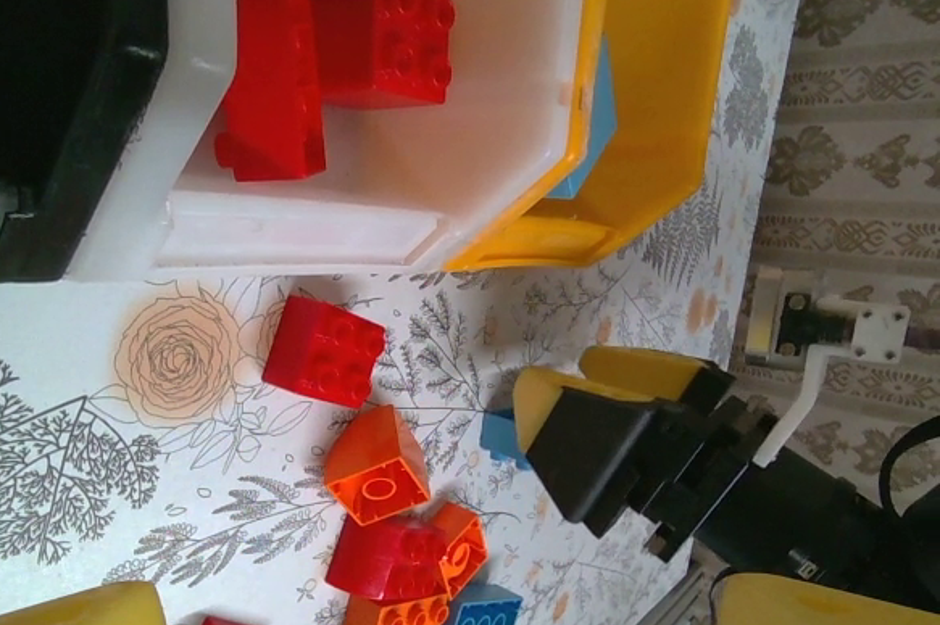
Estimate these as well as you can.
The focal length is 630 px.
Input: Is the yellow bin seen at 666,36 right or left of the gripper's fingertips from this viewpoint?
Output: right
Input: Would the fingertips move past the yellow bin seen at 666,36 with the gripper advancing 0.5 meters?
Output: yes
